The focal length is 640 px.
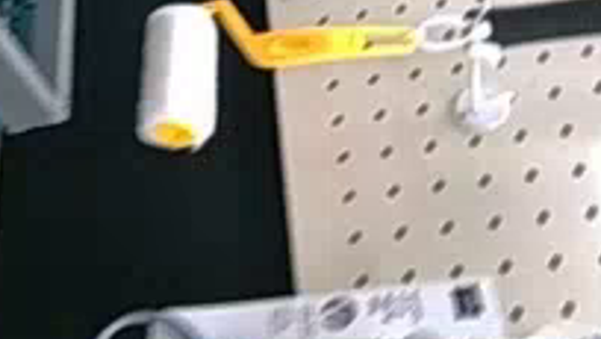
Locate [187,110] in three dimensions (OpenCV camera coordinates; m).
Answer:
(-0.063, -0.032, 0.349)

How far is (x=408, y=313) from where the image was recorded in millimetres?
338

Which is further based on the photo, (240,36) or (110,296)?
(110,296)

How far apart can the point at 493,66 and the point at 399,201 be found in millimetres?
122

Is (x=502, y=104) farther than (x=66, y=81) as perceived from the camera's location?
Yes

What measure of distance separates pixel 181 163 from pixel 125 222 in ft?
0.222

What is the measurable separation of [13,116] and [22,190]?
0.253m

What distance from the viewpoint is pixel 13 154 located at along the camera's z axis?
1.823ft

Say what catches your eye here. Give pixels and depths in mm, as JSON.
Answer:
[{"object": "roller", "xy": [272, 42], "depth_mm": 377}]

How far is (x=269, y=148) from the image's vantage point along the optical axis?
1.717ft

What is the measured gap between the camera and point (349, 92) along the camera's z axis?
46.7 centimetres

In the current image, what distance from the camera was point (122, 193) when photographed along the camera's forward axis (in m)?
0.526

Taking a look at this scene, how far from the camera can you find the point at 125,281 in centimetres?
49.6

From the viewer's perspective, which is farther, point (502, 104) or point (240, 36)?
point (502, 104)

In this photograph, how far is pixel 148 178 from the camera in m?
0.528

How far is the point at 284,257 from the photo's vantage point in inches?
19.18

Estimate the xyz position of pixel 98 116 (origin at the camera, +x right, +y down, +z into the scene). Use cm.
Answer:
(-18.2, -4.8, 55.7)

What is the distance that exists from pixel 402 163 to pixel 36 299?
30.8 cm
